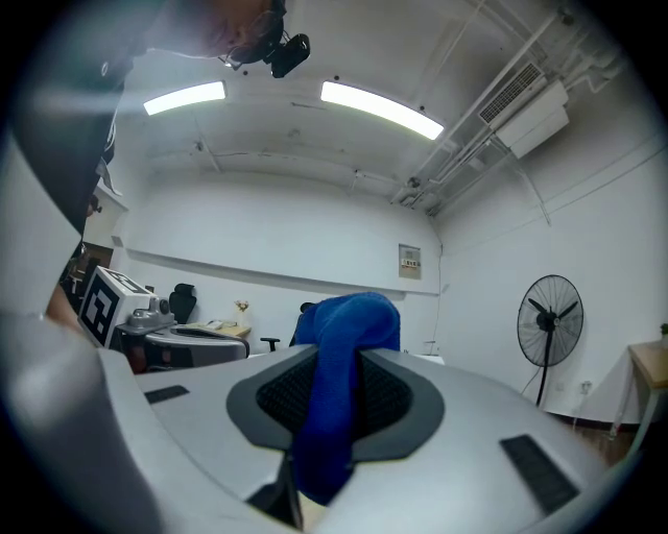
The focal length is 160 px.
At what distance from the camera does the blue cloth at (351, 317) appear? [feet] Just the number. 0.3
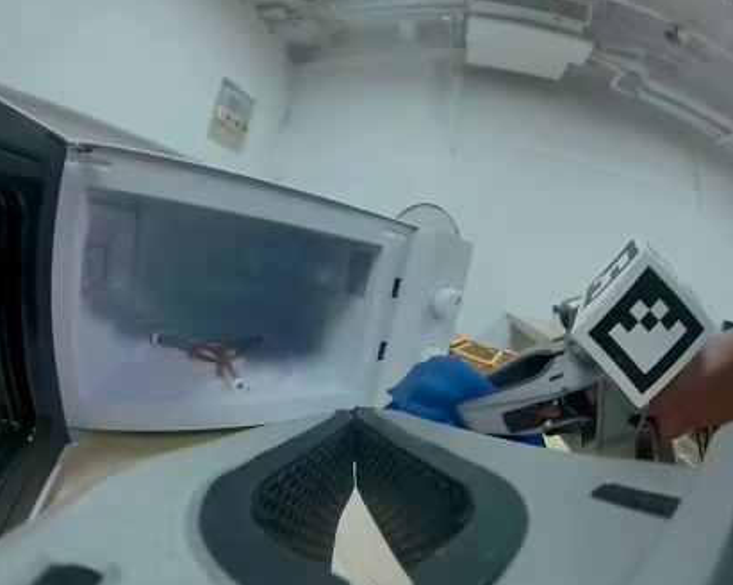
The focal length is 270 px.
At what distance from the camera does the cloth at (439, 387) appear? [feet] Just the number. 0.7
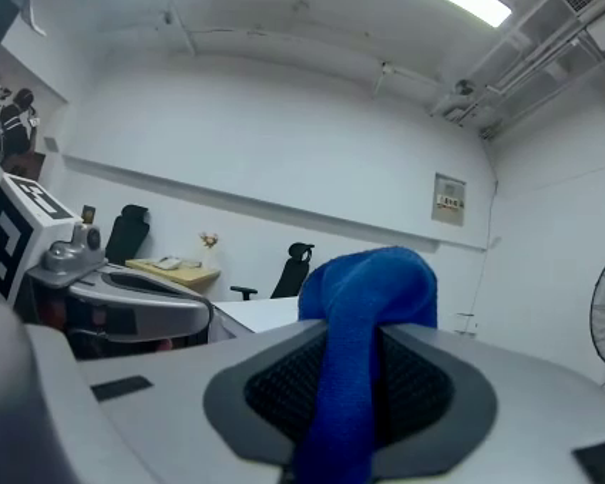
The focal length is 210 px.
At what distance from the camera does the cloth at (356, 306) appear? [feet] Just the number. 0.3
